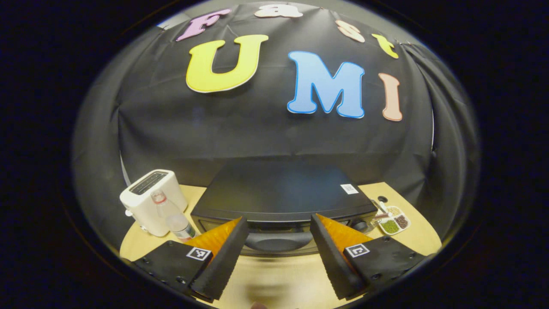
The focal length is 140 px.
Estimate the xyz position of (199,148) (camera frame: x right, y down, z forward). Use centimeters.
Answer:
(-30.2, -4.0, 49.1)

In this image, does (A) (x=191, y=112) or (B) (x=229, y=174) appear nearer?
(B) (x=229, y=174)

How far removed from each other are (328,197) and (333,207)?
0.118ft

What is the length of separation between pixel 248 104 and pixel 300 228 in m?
0.45

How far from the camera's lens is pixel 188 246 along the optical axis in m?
0.06

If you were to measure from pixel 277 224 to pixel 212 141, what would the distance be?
0.43 meters

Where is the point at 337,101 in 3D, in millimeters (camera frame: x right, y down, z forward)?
(249, -252, 467)

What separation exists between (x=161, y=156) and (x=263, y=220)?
615 millimetres

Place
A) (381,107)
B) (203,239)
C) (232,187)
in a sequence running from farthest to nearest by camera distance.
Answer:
(381,107)
(232,187)
(203,239)

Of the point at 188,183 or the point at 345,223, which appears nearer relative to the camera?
the point at 345,223

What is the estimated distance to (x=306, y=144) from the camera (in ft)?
1.71

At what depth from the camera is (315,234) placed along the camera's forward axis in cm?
11.7

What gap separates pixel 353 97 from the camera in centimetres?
45.6

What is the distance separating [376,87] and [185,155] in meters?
0.94

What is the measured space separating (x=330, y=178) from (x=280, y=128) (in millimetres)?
274

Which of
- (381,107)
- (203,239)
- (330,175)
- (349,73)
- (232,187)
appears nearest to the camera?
(203,239)

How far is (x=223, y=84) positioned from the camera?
403 millimetres

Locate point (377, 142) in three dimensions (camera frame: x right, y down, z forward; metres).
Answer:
(0.506, -0.083, 0.535)

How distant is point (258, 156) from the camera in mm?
523

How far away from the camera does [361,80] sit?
0.42m

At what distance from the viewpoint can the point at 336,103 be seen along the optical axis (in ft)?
1.54

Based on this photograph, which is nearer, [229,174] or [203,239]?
[203,239]

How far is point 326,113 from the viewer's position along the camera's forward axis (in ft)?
1.58
